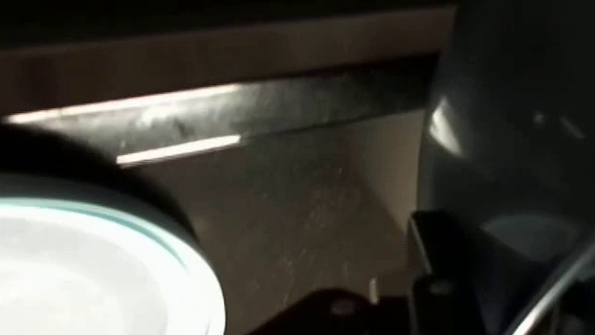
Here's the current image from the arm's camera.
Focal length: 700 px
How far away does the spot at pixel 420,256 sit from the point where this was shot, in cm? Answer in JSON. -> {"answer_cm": 14.0}
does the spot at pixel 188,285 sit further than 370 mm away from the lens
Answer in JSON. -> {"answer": false}
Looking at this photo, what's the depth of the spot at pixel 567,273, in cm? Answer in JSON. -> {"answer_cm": 11.3}
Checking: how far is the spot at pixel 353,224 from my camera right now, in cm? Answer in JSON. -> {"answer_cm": 31.3}
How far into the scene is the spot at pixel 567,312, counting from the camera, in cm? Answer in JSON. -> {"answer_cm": 11.9}
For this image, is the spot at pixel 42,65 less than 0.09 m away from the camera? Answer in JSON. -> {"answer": false}
